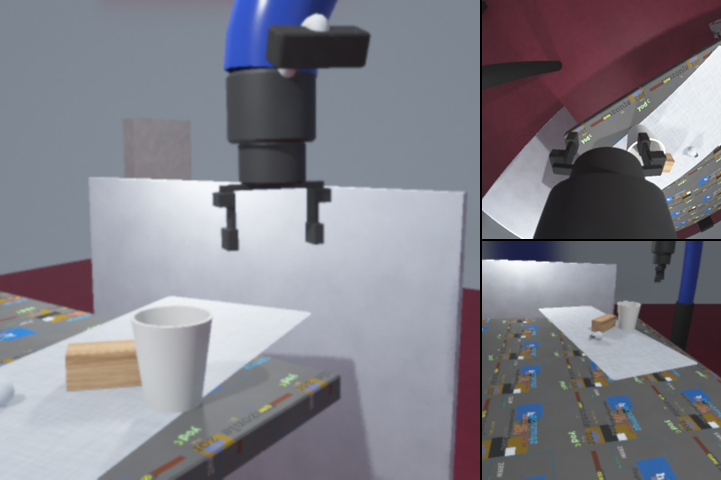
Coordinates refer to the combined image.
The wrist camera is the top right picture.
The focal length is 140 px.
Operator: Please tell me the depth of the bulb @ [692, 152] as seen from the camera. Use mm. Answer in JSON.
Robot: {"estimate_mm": 311}
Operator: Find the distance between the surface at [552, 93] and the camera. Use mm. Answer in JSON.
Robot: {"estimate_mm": 1203}
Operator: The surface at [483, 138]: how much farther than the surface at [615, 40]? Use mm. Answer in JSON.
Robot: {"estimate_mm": 496}
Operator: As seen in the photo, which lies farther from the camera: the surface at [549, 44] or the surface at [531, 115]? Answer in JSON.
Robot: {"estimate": "surface at [531, 115]"}
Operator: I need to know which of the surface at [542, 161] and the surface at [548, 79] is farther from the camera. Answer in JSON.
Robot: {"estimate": "surface at [548, 79]"}
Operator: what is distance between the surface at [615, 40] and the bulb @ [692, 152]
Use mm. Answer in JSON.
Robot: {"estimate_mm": 1004}
